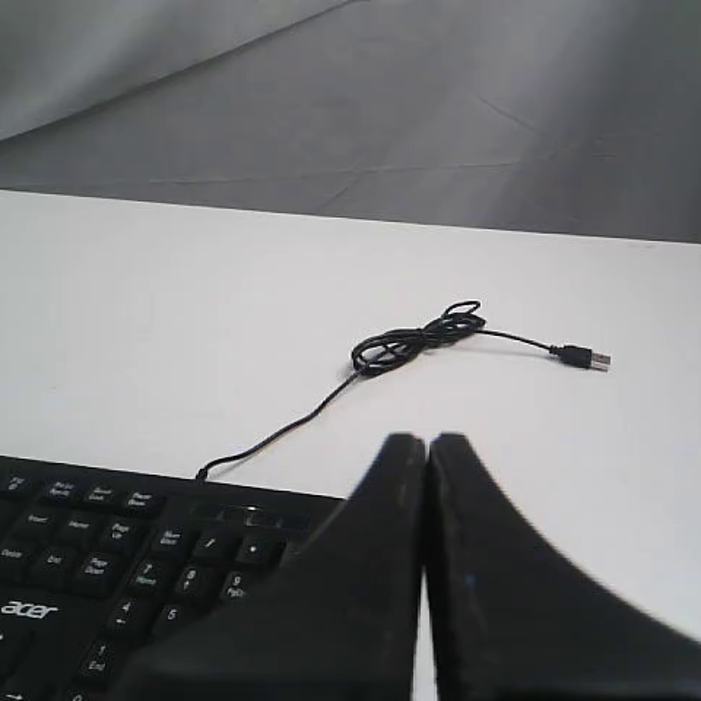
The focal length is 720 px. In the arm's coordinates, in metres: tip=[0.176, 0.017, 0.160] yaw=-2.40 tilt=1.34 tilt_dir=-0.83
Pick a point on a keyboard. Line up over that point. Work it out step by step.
Keyboard: at (82, 565)
Going straight down, the gripper lands: below the picture
Gap right in the picture ≈ -0.136 m
Gap up in the picture ≈ 0.118 m
Picture right, in the arm's axes = (cos(yaw), sin(yaw)) = (cos(-2.40), sin(-2.40)) = (-0.737, -0.675)
Picture up, in the arm's axes = (-sin(yaw), cos(yaw)) = (0.675, -0.737)
Move = gap right × picture right + gap up × picture up = -0.136 × (-0.737, -0.675) + 0.118 × (0.675, -0.737) = (0.180, 0.005) m
Target = tip + move = (0.176, 0.017) + (0.180, 0.005) = (0.356, 0.022) m
Distance to move = √(0.180² + 0.005²) = 0.180 m
Already lined up (within 0.02 m)? 0.180 ≥ 0.02, so no
